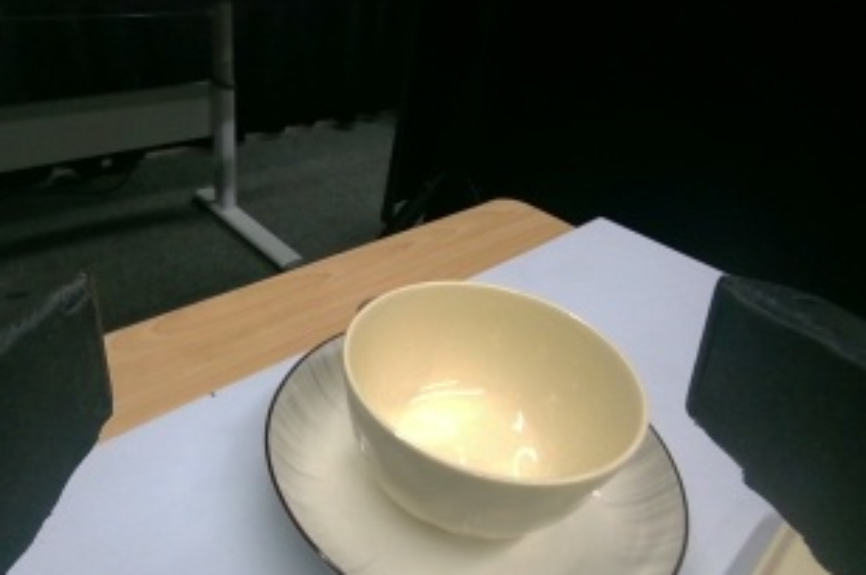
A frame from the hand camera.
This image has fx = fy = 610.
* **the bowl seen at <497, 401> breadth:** 11 cm.
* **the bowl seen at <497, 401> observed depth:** 31 cm.
